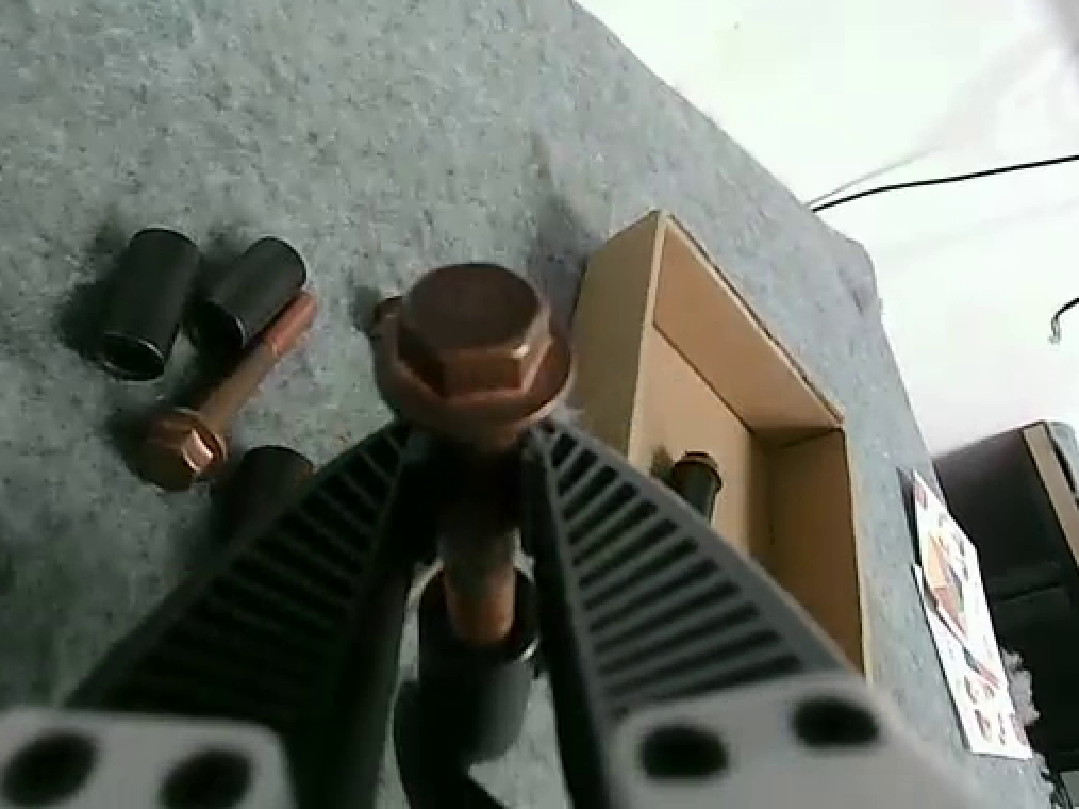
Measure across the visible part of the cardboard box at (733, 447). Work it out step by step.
True size ~ 17.1 cm
Edges: (585, 269), (861, 601)
Apparent size = sqrt((861 - 585)**2 + (601 - 269)**2) = 432 px
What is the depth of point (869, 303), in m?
0.74
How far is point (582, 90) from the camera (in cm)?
49.1
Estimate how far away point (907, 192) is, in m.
0.71
